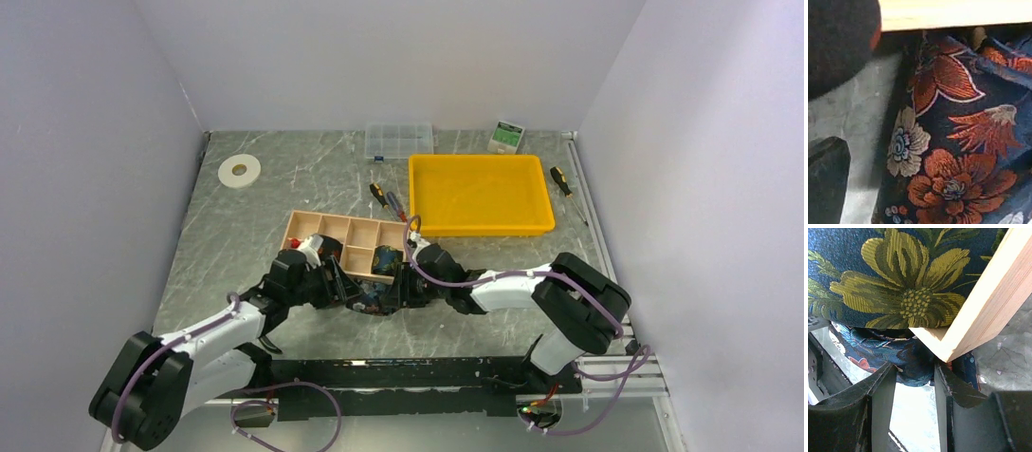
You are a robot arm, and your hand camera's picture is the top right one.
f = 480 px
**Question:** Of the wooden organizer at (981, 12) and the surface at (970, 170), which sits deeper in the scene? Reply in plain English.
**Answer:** The surface at (970, 170).

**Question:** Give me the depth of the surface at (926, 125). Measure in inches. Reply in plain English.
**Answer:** I'd estimate 5.4 in.

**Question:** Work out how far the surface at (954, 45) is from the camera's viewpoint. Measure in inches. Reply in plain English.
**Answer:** About 5.1 in from the camera.

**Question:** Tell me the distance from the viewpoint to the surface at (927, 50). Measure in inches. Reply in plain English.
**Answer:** Its depth is about 5.3 in.

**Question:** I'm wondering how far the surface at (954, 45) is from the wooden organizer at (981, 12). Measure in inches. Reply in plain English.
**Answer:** I'd say 0.6 in.

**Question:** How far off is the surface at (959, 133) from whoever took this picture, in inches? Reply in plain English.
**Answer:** Estimated at 5.3 in.

